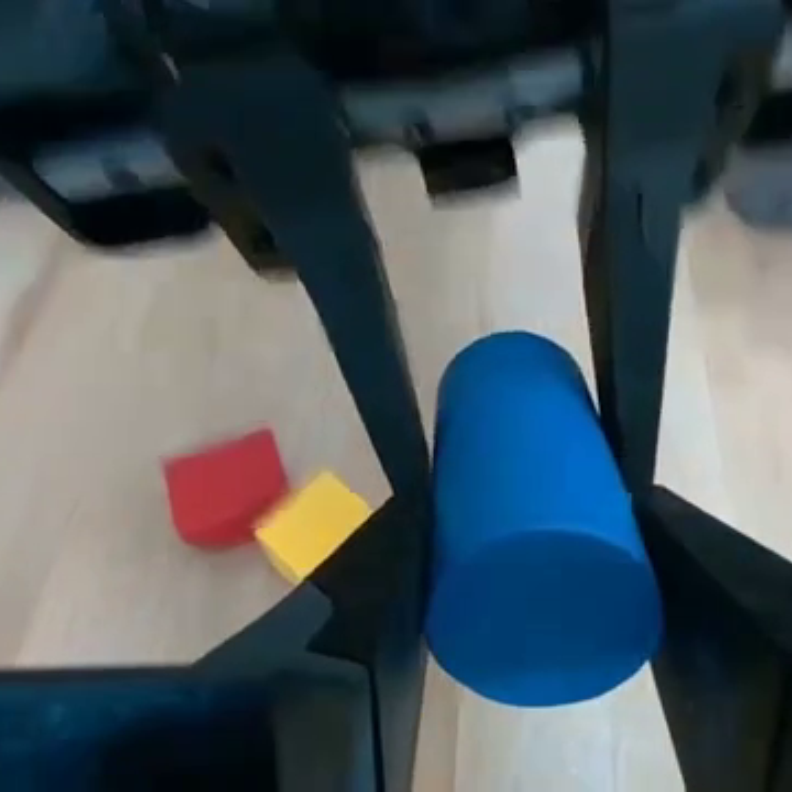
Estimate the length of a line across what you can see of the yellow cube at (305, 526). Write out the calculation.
True span: about 3.2 cm
Endpoints: (269, 560), (349, 487)
Apparent span = sqrt((349 - 269)^2 + (560 - 487)^2) = 108 px
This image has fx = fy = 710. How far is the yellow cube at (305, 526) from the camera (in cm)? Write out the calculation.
Distance from the camera = focal length * true span / apparent span = 710 * 3.2 / 108 = 21.0 cm
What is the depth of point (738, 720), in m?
0.069
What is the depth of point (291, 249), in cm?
11.6
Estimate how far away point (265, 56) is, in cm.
11.0
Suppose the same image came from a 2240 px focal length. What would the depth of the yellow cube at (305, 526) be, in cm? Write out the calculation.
Distance from the camera = focal length * true span / apparent span = 2240 * 3.2 / 108 = 66.4 cm
